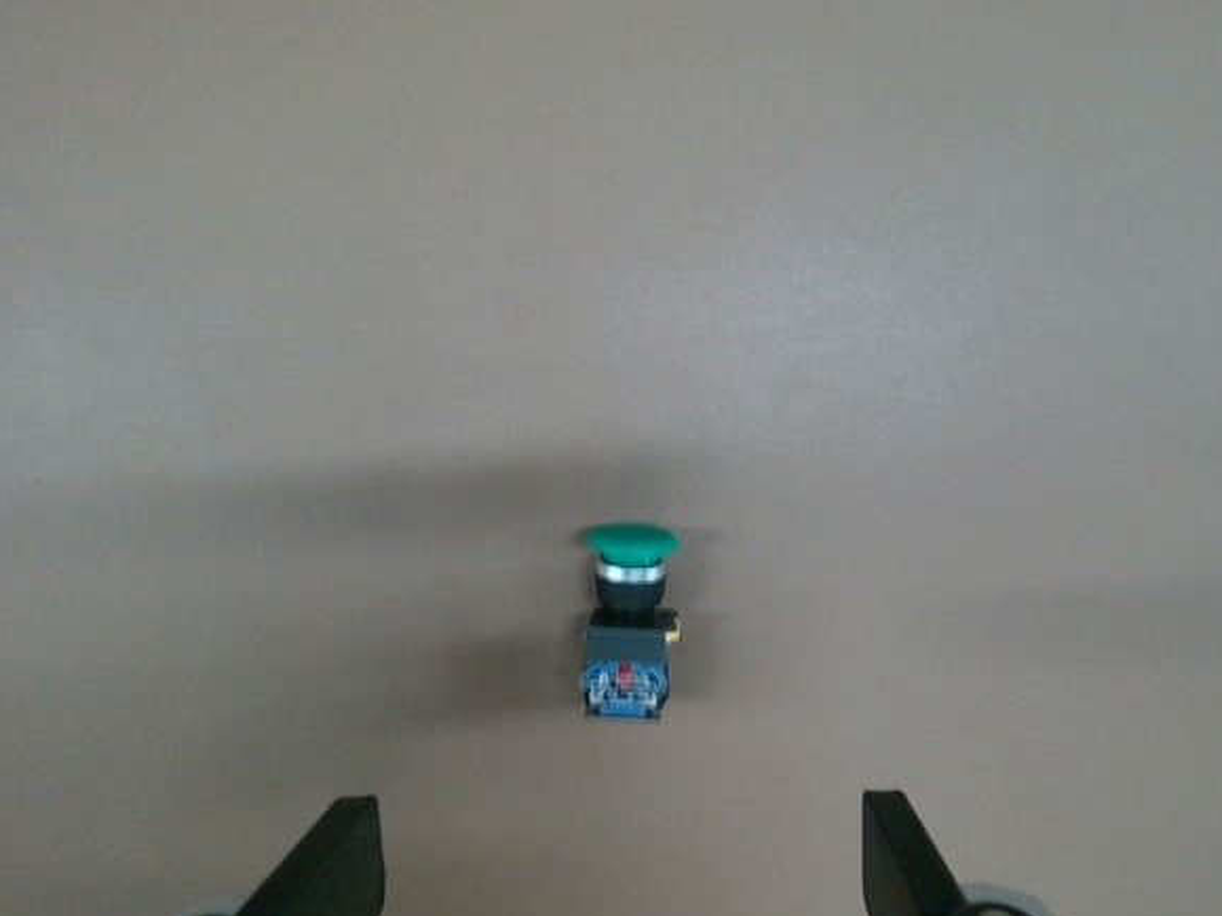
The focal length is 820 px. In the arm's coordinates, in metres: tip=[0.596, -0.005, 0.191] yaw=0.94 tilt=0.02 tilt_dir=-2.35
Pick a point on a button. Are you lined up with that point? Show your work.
Button: pixel (632, 621)
Where the gripper would land: (653, 608)
Gap right in the picture ~ -0.009 m
Gap up in the picture ~ -0.005 m
Picture right, in the arm's axes = (cos(yaw), sin(yaw)) = (cos(0.94), sin(0.94)) = (0.590, 0.808)
Picture up, in the arm's axes = (-sin(yaw), cos(yaw)) = (-0.808, 0.590)
Move = gap right * picture right + gap up * picture up = -0.009 * (0.590, 0.808) + (-0.005) * (-0.808, 0.590) = (-0.001, -0.010) m
Goal = tip + move = (0.596, -0.005) + (-0.001, -0.010) = (0.595, -0.015) m
Distance to move = sqrt((-0.001)**2 + (-0.010)**2) = 0.010 m
Lined up (within 0.02 m)? 0.010 < 0.02, so yes
